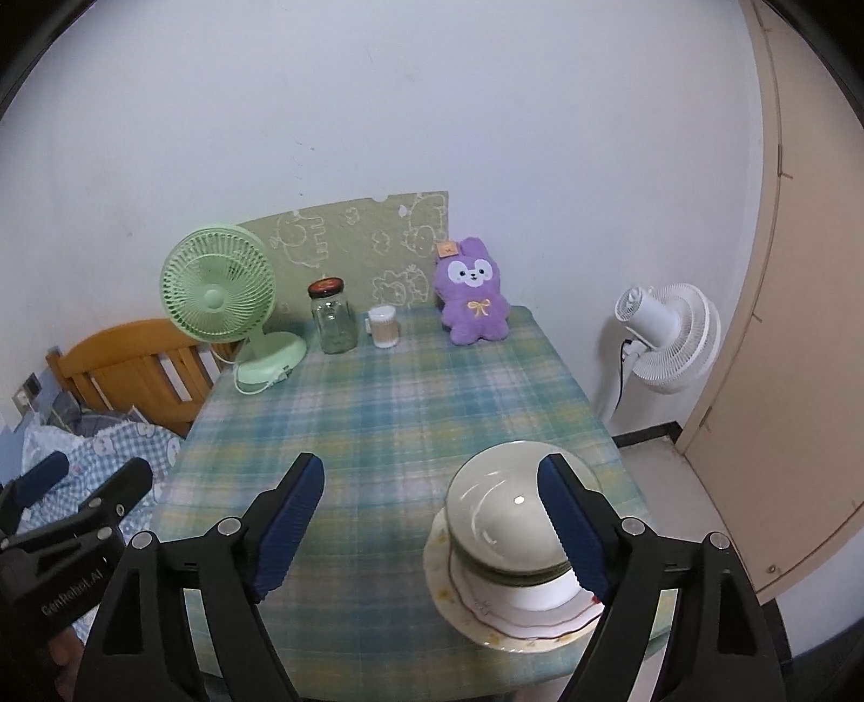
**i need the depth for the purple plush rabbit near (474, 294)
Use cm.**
62.8 cm

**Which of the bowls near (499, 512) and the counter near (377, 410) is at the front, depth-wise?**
the bowls

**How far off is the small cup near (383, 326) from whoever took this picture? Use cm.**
63.8 cm

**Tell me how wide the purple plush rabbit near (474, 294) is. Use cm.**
12.8 cm

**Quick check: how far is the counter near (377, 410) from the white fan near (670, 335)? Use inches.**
26.4 in

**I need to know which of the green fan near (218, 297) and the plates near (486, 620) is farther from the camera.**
the green fan

